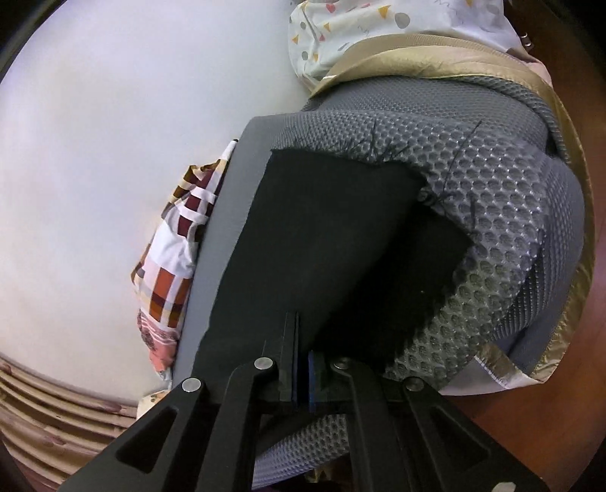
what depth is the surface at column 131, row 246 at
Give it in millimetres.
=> About 630 mm.
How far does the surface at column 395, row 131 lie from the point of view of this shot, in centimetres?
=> About 11.0 cm.
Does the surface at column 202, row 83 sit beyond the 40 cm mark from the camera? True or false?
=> True.
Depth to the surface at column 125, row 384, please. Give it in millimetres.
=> About 886 mm.
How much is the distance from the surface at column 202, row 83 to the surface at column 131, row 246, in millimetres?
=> About 562 mm.
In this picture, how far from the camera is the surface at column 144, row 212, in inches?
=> About 23.7 in.
